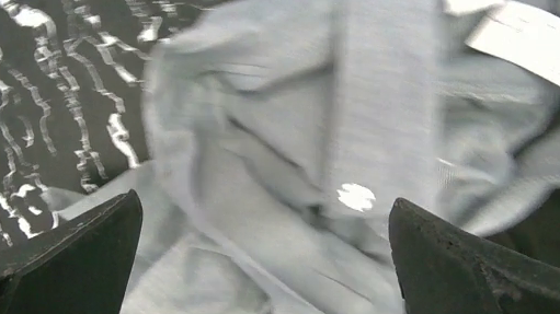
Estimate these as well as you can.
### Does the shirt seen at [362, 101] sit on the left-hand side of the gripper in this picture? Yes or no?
no

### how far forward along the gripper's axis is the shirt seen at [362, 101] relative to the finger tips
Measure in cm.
5.9

